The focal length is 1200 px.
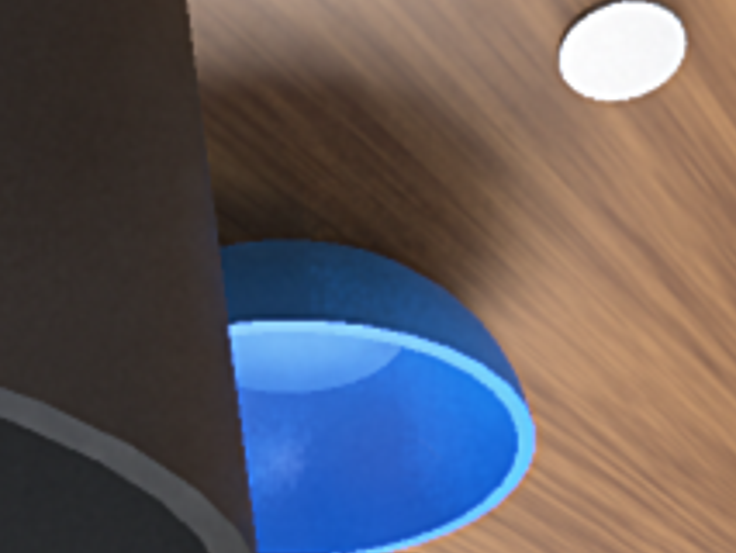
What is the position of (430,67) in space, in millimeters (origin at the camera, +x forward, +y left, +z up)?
(191, -10, 33)

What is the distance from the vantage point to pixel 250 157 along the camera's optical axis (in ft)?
0.676

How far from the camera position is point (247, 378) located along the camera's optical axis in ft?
0.828

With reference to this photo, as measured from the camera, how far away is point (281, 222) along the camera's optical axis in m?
0.220

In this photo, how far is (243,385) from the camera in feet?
0.835

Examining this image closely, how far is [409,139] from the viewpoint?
0.669 feet

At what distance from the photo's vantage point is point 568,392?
270 mm

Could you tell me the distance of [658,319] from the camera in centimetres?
24.8

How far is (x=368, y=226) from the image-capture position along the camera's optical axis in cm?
22.1

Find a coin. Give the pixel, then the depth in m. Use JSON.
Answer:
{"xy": [620, 46], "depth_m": 0.186}

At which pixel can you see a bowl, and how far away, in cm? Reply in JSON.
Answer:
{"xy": [364, 406], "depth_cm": 25.7}
